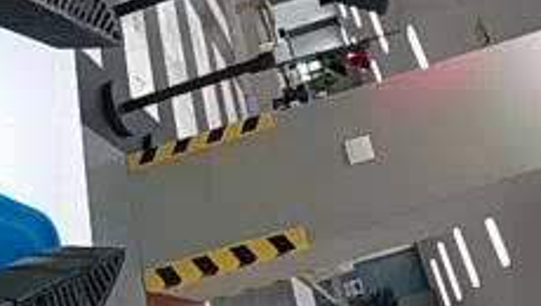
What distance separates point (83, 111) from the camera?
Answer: Around 243.7 centimetres.
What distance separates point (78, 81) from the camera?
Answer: Around 247.7 centimetres.
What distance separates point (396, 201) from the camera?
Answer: Around 232.4 centimetres.
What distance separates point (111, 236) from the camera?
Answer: Around 230.5 centimetres.
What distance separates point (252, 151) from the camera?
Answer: Around 259.0 centimetres.
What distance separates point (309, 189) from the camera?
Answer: Around 244.3 centimetres.
